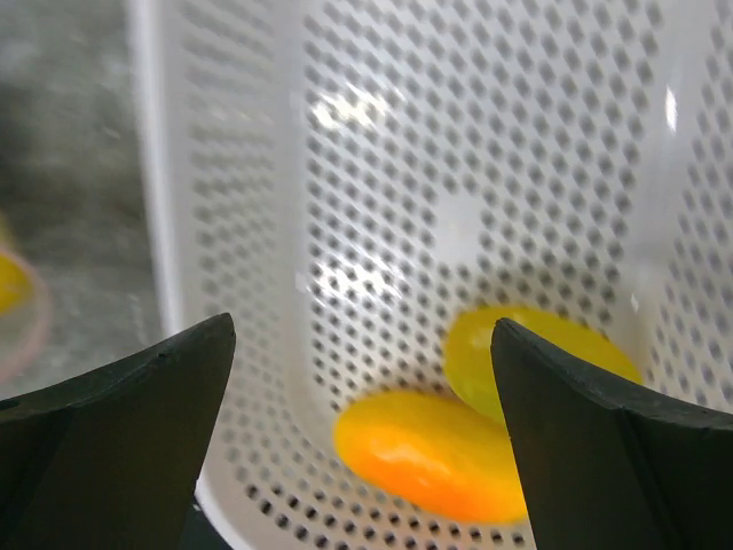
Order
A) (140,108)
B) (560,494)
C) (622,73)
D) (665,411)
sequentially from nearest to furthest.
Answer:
(665,411), (560,494), (622,73), (140,108)

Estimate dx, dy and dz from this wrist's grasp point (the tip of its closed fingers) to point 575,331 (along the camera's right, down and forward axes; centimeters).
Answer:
(9.5, 0.8, 5.1)

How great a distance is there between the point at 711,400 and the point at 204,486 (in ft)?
0.760

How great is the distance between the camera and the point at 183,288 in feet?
0.643

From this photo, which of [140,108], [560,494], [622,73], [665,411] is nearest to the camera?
[665,411]

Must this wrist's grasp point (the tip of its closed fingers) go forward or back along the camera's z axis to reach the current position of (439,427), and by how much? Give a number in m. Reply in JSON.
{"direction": "forward", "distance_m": 0.080}

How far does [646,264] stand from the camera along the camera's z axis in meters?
0.223

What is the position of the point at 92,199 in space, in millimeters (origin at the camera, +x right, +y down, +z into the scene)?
(-188, -48, 296)

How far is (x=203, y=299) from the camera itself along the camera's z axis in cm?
20.7

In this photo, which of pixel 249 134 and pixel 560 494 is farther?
pixel 249 134

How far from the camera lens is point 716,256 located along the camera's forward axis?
18.3 cm

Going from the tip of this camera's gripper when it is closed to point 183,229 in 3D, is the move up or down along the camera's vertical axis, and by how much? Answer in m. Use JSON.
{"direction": "up", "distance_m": 0.037}

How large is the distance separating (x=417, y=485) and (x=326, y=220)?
0.148 meters

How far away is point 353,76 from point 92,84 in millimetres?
168

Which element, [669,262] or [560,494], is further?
[669,262]

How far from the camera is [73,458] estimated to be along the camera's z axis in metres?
0.072

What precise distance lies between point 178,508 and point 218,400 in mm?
33

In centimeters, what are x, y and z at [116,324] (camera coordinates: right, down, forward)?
(-18.5, 3.7, 31.8)

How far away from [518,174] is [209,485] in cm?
22.0

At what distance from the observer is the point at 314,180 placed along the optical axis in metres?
0.253

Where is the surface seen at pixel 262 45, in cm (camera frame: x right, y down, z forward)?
(-5.6, -11.2, 22.1)

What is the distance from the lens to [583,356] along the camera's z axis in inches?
7.75

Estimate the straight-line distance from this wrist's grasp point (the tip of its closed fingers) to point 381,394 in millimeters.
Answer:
116

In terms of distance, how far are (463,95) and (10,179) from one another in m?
0.306

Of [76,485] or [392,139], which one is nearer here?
[76,485]

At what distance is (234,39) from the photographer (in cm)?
20.2

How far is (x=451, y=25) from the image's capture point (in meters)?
0.217
